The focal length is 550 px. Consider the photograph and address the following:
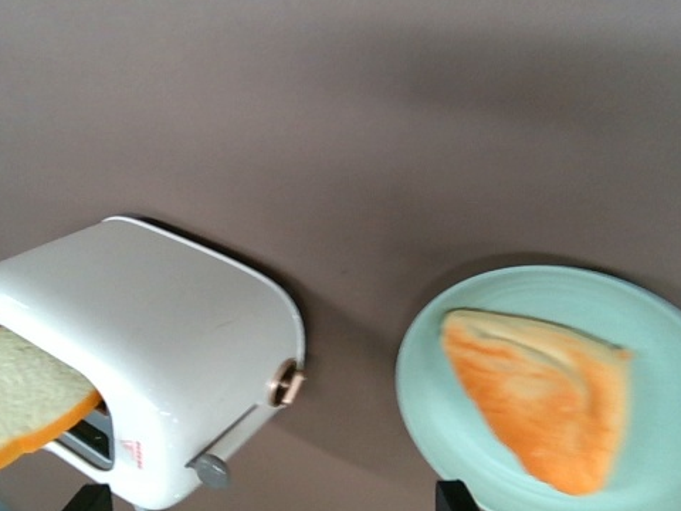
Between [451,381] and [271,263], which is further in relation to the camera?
[271,263]

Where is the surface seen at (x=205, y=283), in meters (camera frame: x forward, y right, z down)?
(0.400, -0.101, 0.021)

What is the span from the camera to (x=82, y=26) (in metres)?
0.448

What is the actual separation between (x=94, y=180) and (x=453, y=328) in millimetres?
359

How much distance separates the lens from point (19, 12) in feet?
1.567

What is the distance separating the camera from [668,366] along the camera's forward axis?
1.035ft

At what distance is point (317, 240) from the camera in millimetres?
410

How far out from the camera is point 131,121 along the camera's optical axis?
18.02 inches

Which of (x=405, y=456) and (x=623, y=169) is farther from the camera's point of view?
(x=405, y=456)

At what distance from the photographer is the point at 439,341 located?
37.7 centimetres

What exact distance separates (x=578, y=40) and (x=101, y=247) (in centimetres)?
35.6

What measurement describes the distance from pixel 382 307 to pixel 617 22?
222mm

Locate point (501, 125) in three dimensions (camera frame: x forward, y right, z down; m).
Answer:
(0.324, 0.092, -0.074)

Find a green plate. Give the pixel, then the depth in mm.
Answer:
(678,372), 313 mm

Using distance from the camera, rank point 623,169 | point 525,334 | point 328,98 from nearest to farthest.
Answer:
point 623,169 → point 525,334 → point 328,98

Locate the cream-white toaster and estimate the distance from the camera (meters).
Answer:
[168, 332], 0.344 meters

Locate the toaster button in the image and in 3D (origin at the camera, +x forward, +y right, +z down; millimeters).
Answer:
(212, 471), at (325, -79, 133)

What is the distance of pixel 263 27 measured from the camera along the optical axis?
37.4 centimetres

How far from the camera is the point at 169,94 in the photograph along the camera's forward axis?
1.410ft

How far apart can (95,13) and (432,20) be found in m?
0.279
